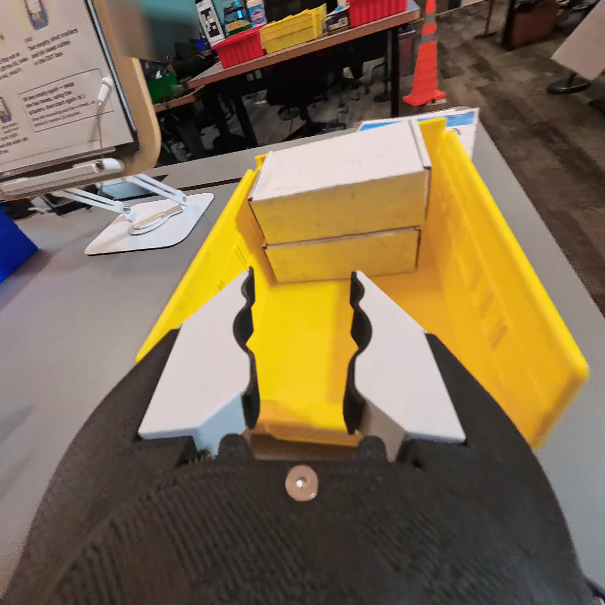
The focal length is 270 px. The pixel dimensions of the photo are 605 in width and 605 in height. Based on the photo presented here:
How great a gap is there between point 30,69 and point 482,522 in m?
0.531

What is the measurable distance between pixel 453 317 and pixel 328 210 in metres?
0.141

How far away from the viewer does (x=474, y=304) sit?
0.615 ft

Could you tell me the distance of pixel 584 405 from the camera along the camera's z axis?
17.8cm

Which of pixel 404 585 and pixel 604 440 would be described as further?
pixel 604 440

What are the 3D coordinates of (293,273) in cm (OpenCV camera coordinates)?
(-1.2, -3.4, 30.3)

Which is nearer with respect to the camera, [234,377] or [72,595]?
[72,595]

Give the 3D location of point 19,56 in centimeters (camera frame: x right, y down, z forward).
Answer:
(-32.6, -28.4, 30.4)

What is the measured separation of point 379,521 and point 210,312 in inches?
3.07

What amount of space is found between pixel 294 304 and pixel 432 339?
0.691 feet

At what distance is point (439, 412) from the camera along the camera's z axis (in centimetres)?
6.7

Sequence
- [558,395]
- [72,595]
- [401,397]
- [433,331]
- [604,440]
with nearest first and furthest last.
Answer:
[72,595]
[401,397]
[558,395]
[604,440]
[433,331]

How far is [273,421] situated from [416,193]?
20.2 centimetres

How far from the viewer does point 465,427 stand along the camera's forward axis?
0.064 meters

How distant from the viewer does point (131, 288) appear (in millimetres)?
395

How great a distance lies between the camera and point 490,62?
109.91 inches

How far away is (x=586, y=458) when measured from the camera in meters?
0.162

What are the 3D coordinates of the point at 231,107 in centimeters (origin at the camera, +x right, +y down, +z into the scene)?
(-88.0, -240.9, 326.1)

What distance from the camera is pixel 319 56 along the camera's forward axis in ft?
4.597

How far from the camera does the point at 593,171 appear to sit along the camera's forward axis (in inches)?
53.39

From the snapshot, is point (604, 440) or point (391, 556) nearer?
point (391, 556)

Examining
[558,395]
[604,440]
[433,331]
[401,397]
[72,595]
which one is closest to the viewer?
[72,595]

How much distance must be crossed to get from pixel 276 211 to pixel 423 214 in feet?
0.425
